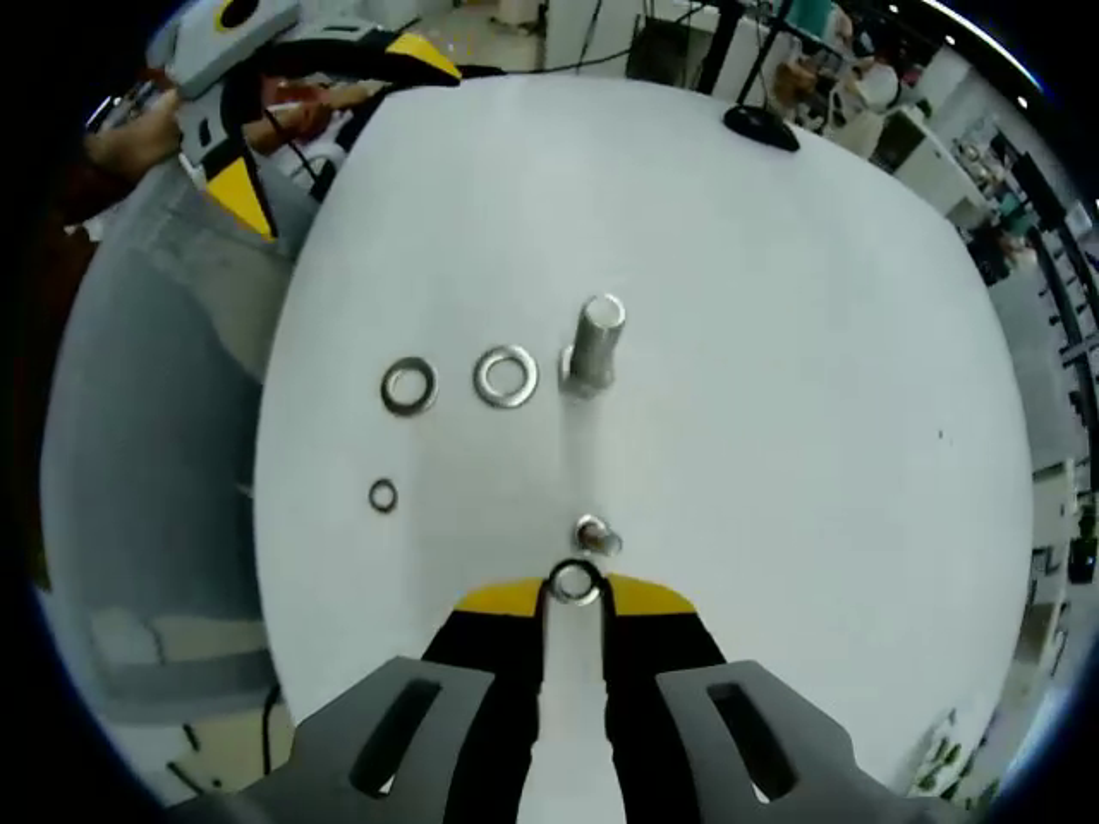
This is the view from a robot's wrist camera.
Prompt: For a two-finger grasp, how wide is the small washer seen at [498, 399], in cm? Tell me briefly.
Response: The estimated width of the small washer seen at [498, 399] is 3.5 centimetres.

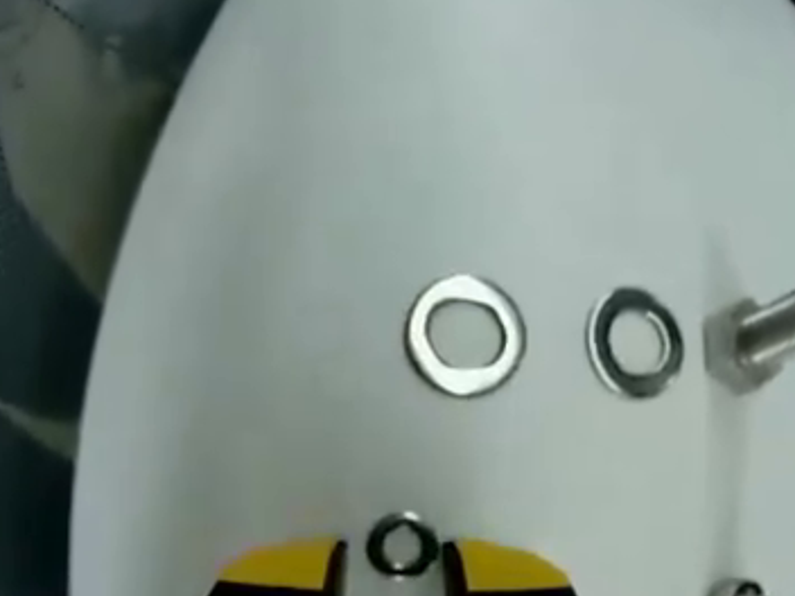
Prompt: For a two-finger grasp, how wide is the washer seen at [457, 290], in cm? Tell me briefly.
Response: The estimated width of the washer seen at [457, 290] is 3.5 centimetres.

